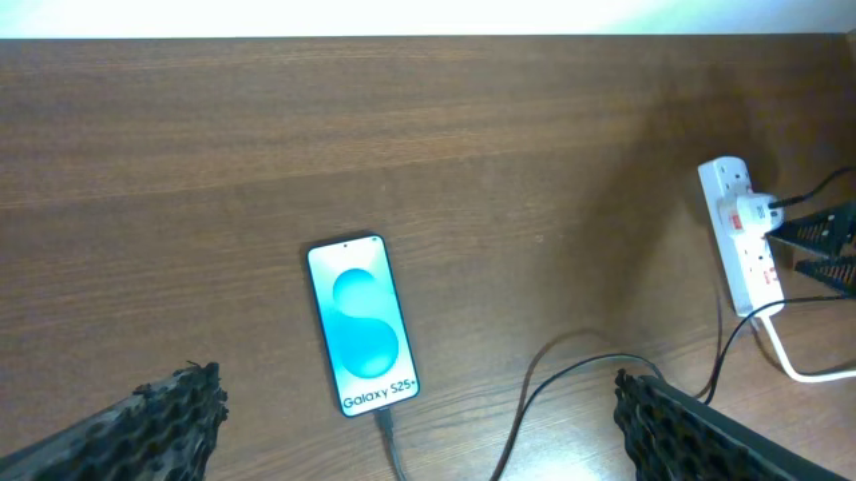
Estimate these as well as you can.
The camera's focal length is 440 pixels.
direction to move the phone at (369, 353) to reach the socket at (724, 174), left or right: right
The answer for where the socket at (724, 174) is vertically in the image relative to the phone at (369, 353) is up.
